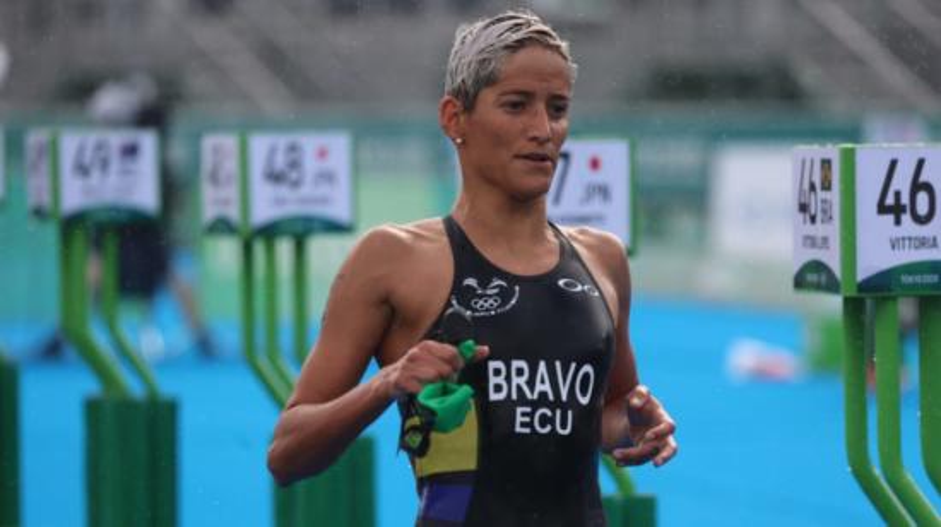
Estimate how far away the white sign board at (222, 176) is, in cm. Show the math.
Edge pixels: (220, 132), (220, 233)
True size ≈ 32.4 cm
Size in pixels = 233 - 132 = 101 px
Focal length ≈ 4260 px
Depth = focal length × true size / size in pixels = 4260 × 32.4 / 101 = 1366.6 cm
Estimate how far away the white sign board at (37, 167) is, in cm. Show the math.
Edge pixels: (38, 127), (39, 219)
True size ≈ 36.2 cm
Size in pixels = √((39 - 38)² + (219 - 127)²) = 92 px
Depth = focal length × true size / size in pixels = 4260 × 36.2 / 92 = 1676.2 cm
